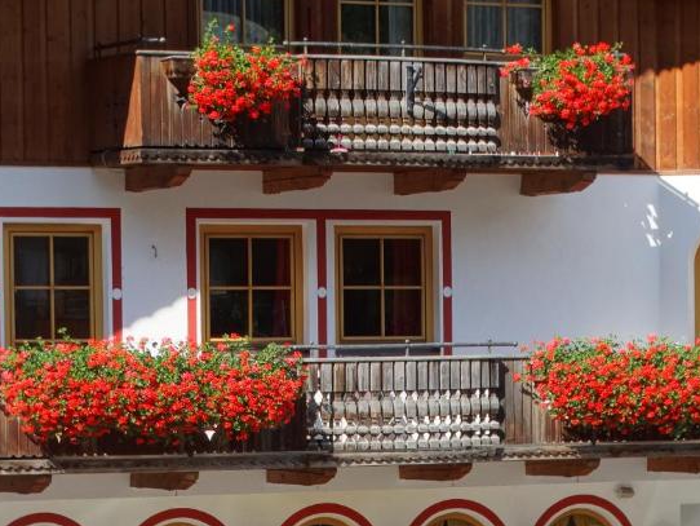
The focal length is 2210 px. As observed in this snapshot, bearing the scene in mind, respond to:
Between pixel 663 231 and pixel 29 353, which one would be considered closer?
pixel 29 353

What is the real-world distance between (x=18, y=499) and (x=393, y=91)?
18.0 feet

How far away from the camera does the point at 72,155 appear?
71.5 ft

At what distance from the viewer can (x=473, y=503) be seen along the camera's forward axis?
2413cm

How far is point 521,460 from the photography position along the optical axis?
2240 centimetres

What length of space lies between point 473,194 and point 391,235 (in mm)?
975

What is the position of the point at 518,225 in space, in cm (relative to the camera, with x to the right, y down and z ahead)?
(180, -40, 2366)

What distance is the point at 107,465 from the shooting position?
67.2 feet

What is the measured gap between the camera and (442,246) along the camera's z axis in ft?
76.7

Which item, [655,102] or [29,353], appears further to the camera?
[655,102]

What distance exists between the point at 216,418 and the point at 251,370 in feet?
1.81

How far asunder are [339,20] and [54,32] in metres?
3.06

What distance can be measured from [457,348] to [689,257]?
2.72 meters

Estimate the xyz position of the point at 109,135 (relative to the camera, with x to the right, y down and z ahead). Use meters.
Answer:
(-2.34, -1.24, 21.42)

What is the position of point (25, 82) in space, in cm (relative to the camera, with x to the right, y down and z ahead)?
(-317, -177, 2154)

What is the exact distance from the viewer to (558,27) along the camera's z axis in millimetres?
23649

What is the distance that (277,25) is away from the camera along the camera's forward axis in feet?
74.5

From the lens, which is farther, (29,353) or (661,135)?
(661,135)

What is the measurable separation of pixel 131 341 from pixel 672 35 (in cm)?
682

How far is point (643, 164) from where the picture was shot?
78.5 feet

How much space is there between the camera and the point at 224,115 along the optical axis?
20.8m
